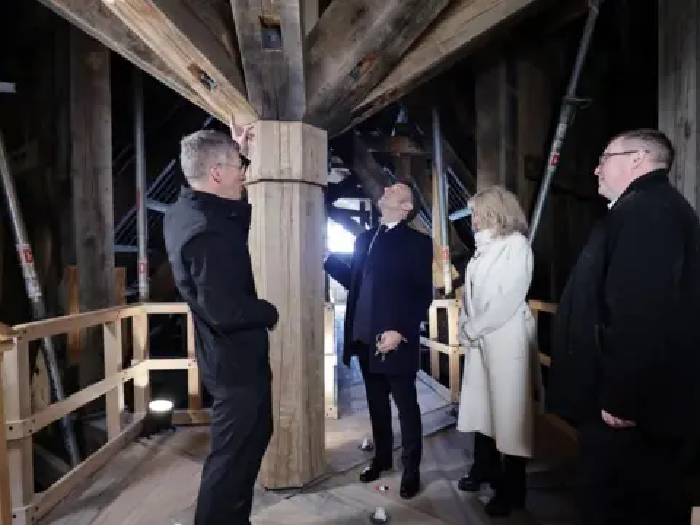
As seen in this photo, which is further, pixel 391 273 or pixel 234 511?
pixel 391 273

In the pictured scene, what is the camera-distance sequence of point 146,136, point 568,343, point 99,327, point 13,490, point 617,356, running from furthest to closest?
point 146,136 > point 99,327 > point 13,490 > point 568,343 > point 617,356

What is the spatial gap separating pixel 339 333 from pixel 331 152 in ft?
13.6

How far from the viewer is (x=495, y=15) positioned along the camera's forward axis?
2051mm

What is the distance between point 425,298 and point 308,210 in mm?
702

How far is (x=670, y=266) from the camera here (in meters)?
1.29

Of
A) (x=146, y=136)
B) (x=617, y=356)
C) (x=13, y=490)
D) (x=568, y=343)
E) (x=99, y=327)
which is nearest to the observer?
(x=617, y=356)

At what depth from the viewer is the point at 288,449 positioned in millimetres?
2465

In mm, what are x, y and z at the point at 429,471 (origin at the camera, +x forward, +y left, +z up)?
(2709, -427, -1117)

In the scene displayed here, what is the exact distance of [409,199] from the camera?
8.16 feet

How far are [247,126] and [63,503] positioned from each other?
1921 mm

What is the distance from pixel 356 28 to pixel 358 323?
132cm

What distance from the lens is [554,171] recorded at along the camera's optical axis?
139 inches

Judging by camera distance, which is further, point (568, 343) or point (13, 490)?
point (13, 490)

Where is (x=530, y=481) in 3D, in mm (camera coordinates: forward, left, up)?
(2541, -917, -1117)

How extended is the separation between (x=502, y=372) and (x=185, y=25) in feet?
5.91

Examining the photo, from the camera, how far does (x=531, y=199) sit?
147 inches

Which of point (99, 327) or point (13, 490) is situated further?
point (99, 327)

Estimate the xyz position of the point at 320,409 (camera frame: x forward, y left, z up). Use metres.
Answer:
(2.55, 0.14, -0.72)

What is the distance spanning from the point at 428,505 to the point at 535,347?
0.89 meters

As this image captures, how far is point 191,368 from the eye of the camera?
3554mm

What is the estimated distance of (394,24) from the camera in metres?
1.92

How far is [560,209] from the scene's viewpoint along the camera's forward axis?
4028 mm
